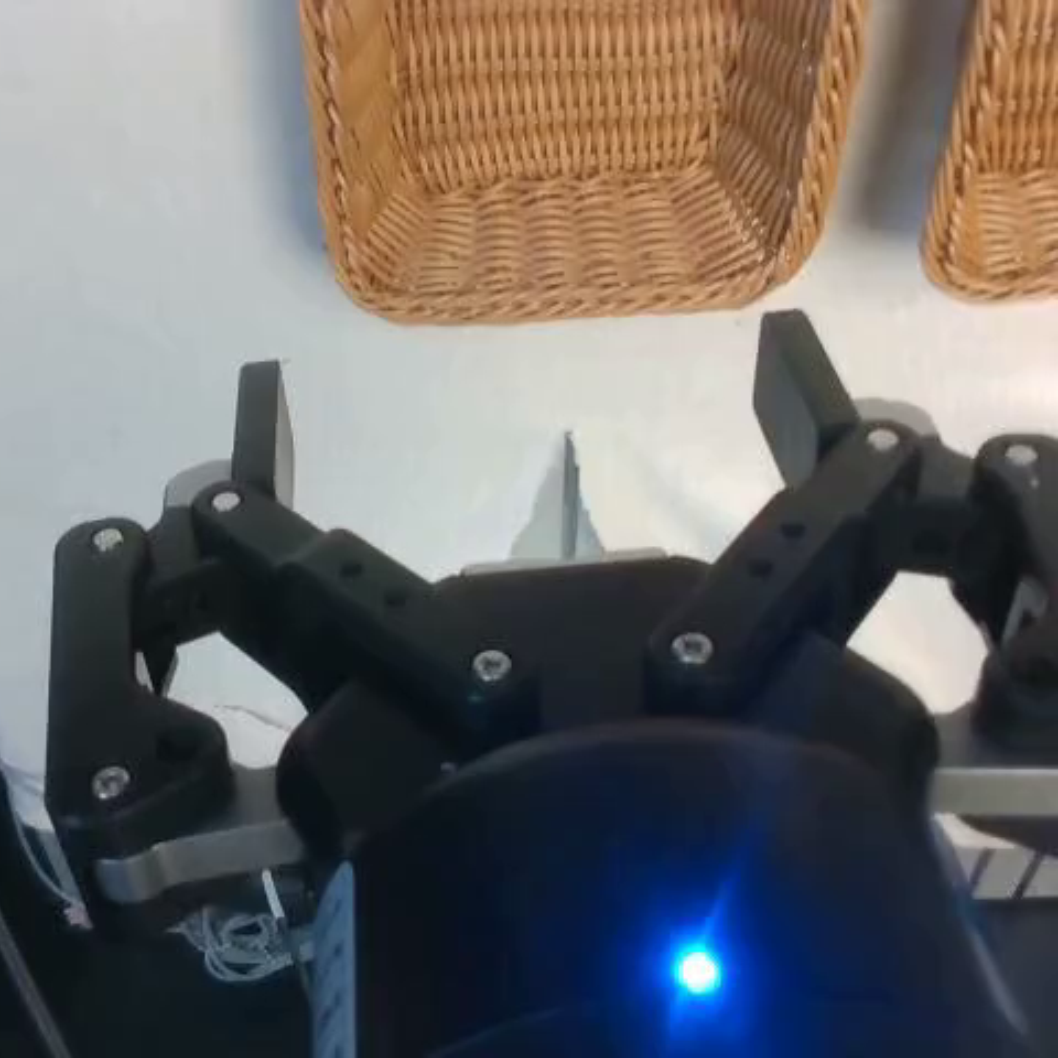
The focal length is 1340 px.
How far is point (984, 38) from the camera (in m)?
0.478
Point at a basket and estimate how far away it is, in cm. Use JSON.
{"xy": [574, 155], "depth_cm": 57.0}
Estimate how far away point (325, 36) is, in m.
0.485
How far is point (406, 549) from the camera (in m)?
0.757
